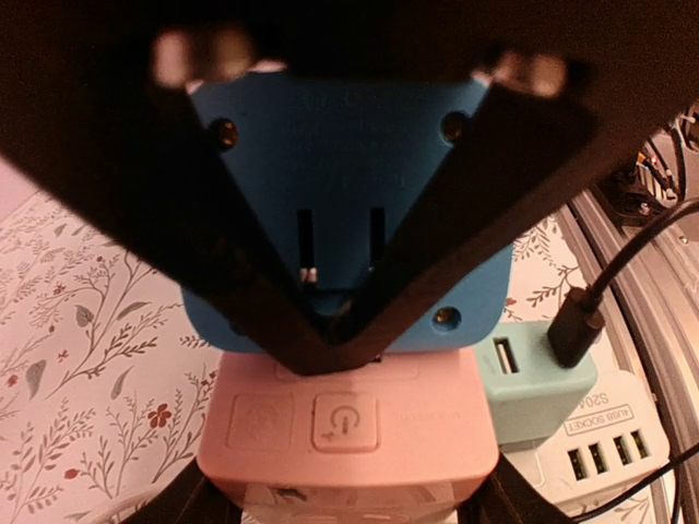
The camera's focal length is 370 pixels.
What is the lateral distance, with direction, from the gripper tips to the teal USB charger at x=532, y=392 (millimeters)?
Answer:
47 millimeters right
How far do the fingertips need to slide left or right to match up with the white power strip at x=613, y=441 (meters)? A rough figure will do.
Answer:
0.10 meters right
